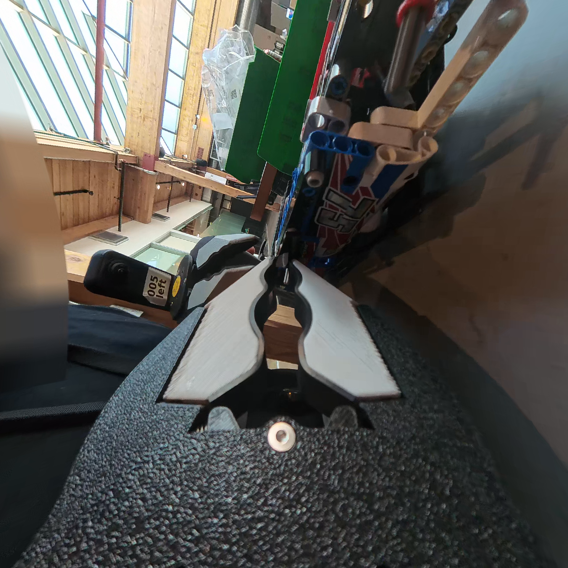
(1) Based on this photo, what's the distance between the point at column 440, row 345 and the point at column 463, row 86, in centimeters? Just the number.
Solution: 9.5
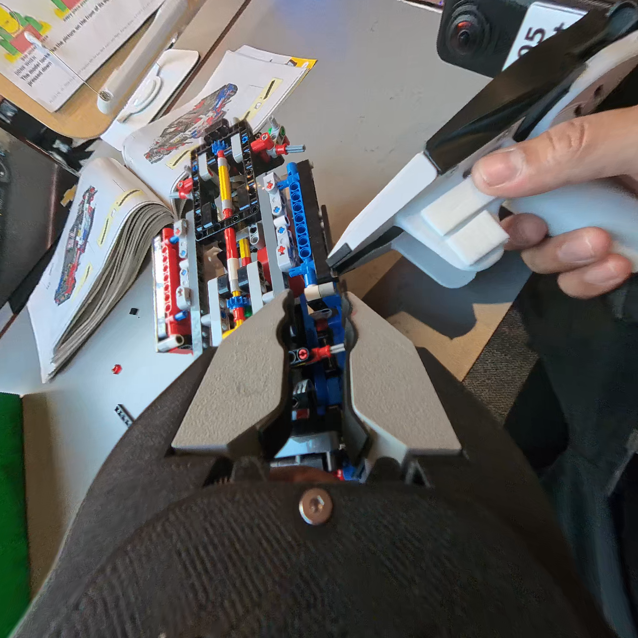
(2) Based on this photo, what's the distance between the point at column 529, row 192 and the point at column 222, row 141, in centimeters? Just the number.
Solution: 20.4
